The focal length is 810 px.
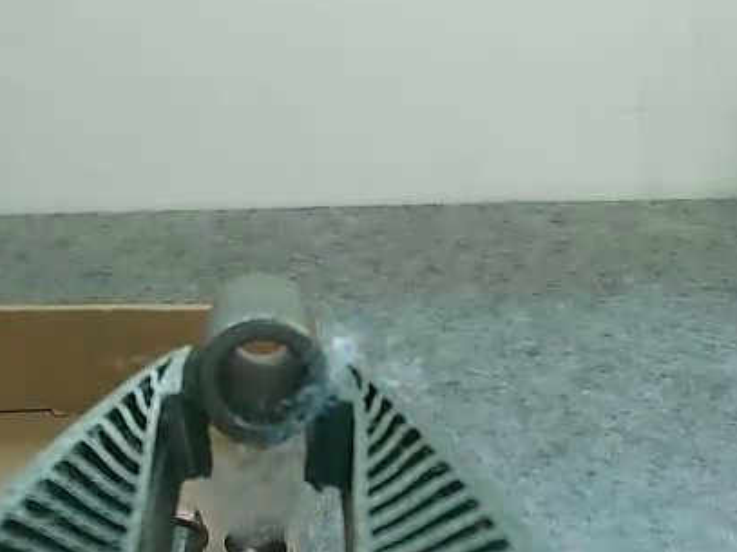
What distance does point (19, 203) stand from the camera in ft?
1.504

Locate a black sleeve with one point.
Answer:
(254, 370)

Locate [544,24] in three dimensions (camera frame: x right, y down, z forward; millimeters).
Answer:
(90, -130, 423)

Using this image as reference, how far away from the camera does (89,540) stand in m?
0.088

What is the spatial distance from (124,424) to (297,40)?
343 mm

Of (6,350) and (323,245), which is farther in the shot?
(323,245)

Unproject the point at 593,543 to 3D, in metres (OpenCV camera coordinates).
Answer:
(0.073, 0.087, 0.280)

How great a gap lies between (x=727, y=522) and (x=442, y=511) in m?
0.231

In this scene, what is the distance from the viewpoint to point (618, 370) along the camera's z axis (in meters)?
0.354

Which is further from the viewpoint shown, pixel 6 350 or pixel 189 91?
pixel 189 91

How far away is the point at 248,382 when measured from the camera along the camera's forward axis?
0.114m

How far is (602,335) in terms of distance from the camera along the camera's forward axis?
0.373 metres

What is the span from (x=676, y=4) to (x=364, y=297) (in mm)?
219

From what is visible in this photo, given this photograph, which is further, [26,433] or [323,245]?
[323,245]

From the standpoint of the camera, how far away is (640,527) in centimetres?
28.6

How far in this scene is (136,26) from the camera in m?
0.408

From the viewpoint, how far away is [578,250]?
0.434 metres

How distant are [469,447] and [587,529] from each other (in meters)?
0.050
